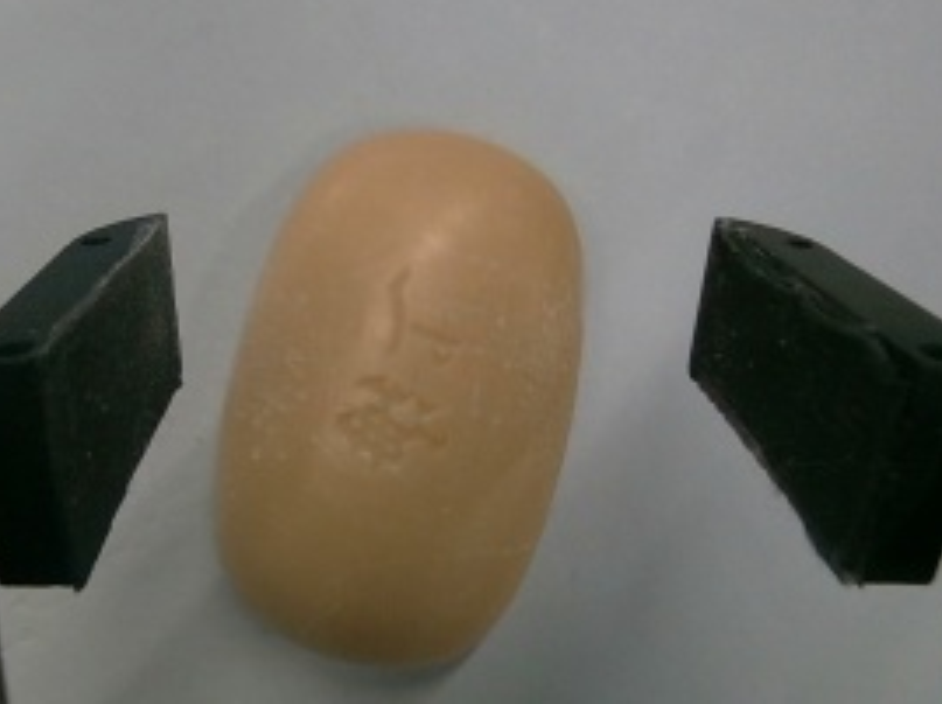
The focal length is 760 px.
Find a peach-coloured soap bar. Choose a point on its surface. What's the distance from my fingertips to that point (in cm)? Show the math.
Where the fingertips would meet: at (422, 251), depth ≈ 10.8 cm
Peach-coloured soap bar: at (407, 366), depth ≈ 12.3 cm
Forward = object depth − fingertip depth = 12.3 − 10.8 = 1.5 cm
Right of the fingertips ≈ -0.2 cm
Down from the fingertips ≈ 1.8 cm
Straight-line distance = √(forward² + right² + down²) = √(1.5² + (-0.2)² + 1.8²) = 2.4 cm
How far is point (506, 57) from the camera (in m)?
0.165
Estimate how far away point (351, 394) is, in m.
0.122
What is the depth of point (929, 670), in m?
0.138
